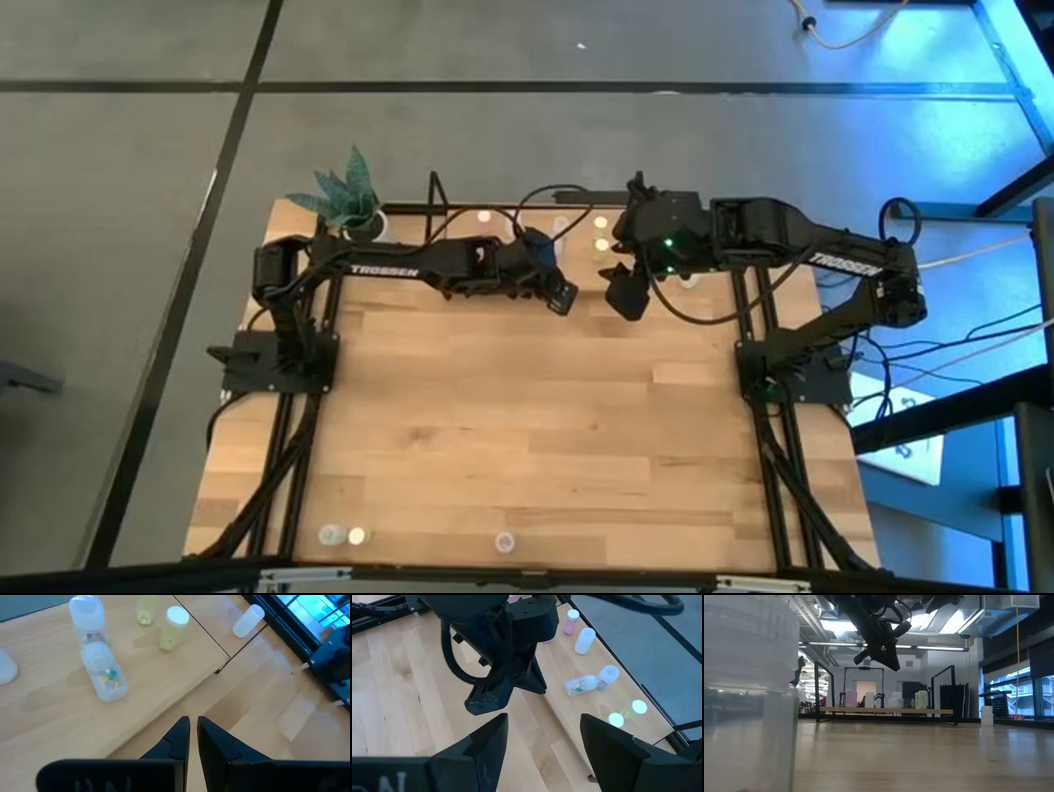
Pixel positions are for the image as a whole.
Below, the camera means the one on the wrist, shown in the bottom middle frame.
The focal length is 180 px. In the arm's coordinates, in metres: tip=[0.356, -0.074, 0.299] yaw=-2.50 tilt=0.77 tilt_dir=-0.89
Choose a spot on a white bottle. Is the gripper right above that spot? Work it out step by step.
White bottle: pixel (584, 640)
Spot straight below the gripper: (535, 756)
Offset right in the picture ~ 0.113 m
Offset up in the picture ~ 0.233 m
Picture right, in the arm's axes = (cos(yaw), sin(yaw)) = (cos(-2.50), sin(-2.50)) = (-0.801, -0.598)
Picture up, in the arm's axes = (-sin(yaw), cos(yaw)) = (0.598, -0.801)
Move = offset right * picture right + offset up * picture up = 0.113 * (-0.801, -0.598) + 0.233 * (0.598, -0.801) = (0.049, -0.254) m
Goal = tip + move = (0.356, -0.074) + (0.049, -0.254) = (0.405, -0.328) m
Distance to move = sqrt(0.049**2 + (-0.254)**2) = 0.259 m
Lined up (within 0.02 m)? 0.259 >= 0.02, so no
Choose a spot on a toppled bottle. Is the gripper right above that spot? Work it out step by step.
Toppled bottle: pixel (584, 684)
Spot straight below the gripper: (535, 756)
Offset right in the picture ~ 0.108 m
Offset up in the picture ~ 0.140 m
Picture right, in the arm's axes = (cos(yaw), sin(yaw)) = (cos(-2.50), sin(-2.50)) = (-0.801, -0.598)
Picture up, in the arm's axes = (-sin(yaw), cos(yaw)) = (0.598, -0.801)
Move = offset right * picture right + offset up * picture up = 0.108 * (-0.801, -0.598) + 0.140 * (0.598, -0.801) = (-0.003, -0.177) m
Goal = tip + move = (0.356, -0.074) + (-0.003, -0.177) = (0.353, -0.251) m
Distance to move = sqrt((-0.003)**2 + (-0.177)**2) = 0.177 m
Lined up (within 0.02 m)? 0.177 >= 0.02, so no
